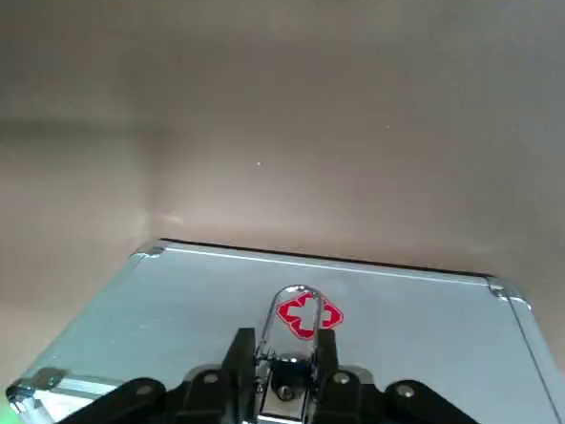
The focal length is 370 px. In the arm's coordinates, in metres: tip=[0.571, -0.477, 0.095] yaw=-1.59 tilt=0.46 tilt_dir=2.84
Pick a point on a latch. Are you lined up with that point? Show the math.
Latch: at (283, 393)
Going straight down, the gripper lands at: (287, 348)
Error right in the picture ≈ 0.002 m
Error up in the picture ≈ -0.003 m
Picture right, in the arm's axes = (cos(yaw), sin(yaw)) = (cos(-1.59), sin(-1.59)) = (-0.019, -1.000)
Picture up, in the arm's axes = (-sin(yaw), cos(yaw)) = (1.000, -0.019)
Move = error right × picture right + error up × picture up = 0.002 × (-0.019, -1.000) + (-0.003) × (1.000, -0.019) = (-0.003, -0.002) m
Goal = tip + move = (0.571, -0.477) + (-0.003, -0.002) = (0.568, -0.479) m
Length of the move = √((-0.003)² + (-0.002)²) = 0.004 m
Lined up (within 0.02 m)? 0.004 < 0.02, so yes
